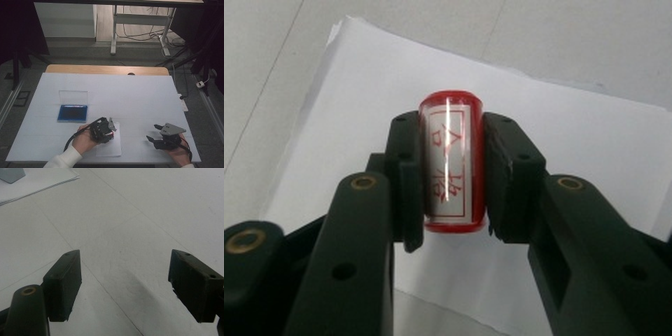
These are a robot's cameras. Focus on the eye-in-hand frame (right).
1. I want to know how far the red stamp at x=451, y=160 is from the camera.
102 millimetres.
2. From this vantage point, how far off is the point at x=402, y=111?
134 millimetres.
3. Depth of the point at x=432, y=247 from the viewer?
128 millimetres.
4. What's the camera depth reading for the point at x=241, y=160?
136 millimetres.
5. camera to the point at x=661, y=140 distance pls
129 millimetres.
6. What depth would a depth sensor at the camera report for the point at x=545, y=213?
79 millimetres.
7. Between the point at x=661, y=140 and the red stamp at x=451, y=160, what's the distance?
91 millimetres.
